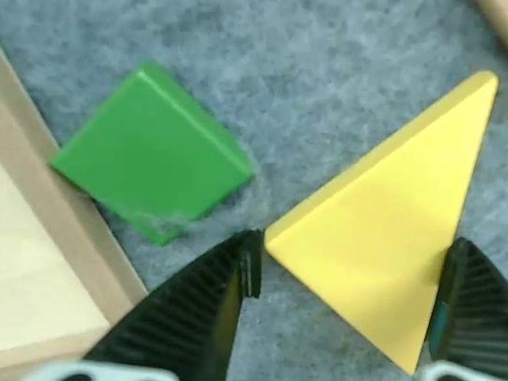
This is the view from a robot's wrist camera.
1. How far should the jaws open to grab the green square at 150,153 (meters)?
around 0.034 m
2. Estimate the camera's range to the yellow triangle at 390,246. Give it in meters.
around 0.109 m
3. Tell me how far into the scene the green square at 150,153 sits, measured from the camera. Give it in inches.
around 3.9 in
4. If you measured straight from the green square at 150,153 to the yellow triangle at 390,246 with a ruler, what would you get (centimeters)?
around 6.4 cm
